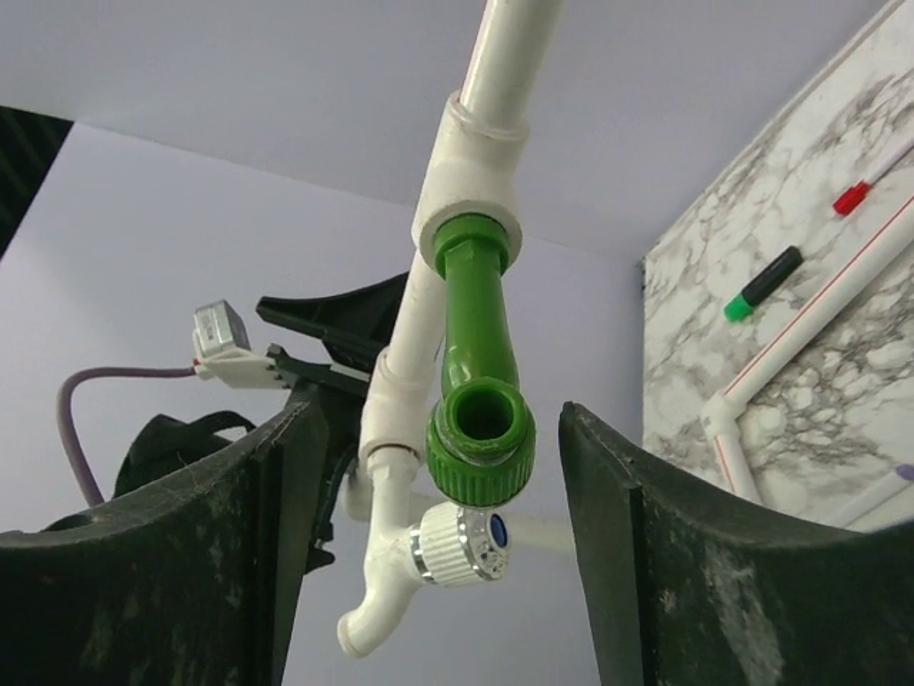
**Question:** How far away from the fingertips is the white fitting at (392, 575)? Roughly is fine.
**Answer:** 13 cm

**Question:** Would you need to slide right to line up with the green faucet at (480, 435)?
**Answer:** Yes

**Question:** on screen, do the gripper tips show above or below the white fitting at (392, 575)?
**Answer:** Above

